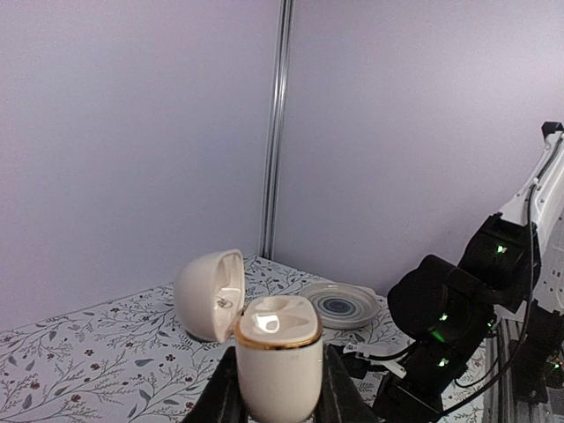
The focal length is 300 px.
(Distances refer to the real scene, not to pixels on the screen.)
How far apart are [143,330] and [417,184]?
68.6 centimetres

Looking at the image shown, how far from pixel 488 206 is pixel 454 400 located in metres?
0.445

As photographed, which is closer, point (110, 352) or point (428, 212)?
point (110, 352)

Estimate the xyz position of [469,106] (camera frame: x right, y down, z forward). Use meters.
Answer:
(0.449, -0.240, 0.587)

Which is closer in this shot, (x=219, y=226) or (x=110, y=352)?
(x=110, y=352)

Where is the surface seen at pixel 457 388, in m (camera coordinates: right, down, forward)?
(0.294, 0.297, 0.374)

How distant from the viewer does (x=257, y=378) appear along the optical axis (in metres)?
0.064

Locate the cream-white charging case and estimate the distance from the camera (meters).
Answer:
(278,357), 0.062 meters

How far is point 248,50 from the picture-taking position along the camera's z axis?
2.482ft

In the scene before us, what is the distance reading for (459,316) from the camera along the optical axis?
214 millimetres

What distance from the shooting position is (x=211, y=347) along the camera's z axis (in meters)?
0.471

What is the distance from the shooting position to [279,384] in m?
0.063

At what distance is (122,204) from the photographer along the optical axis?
1.838 feet

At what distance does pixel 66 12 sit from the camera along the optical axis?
0.367 m

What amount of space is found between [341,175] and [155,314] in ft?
1.898

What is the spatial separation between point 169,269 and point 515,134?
2.891 feet

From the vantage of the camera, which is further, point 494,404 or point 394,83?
point 394,83

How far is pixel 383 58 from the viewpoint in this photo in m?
0.692
